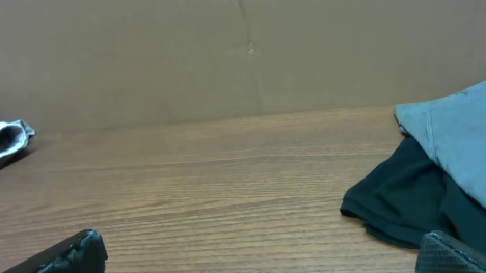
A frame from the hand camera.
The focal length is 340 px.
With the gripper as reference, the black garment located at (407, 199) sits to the right.
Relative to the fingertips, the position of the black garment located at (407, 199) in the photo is higher.
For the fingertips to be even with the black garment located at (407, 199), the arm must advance 21.4 cm.
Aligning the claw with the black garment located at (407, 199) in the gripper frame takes 15.1 cm to the right and 14.4 cm down.
